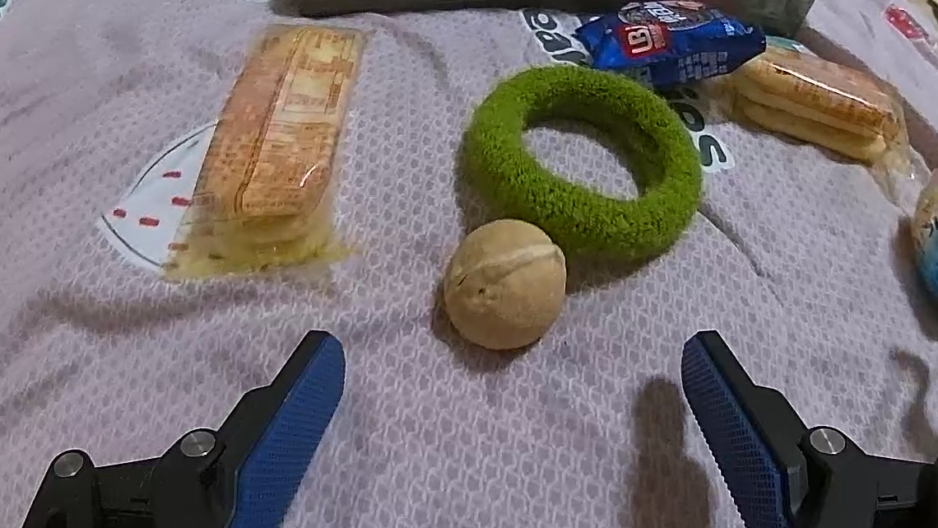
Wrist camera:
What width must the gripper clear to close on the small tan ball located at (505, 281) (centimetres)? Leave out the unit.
3.0
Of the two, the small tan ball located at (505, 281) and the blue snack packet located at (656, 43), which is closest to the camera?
small tan ball
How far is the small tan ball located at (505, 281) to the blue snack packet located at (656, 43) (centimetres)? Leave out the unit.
11.9
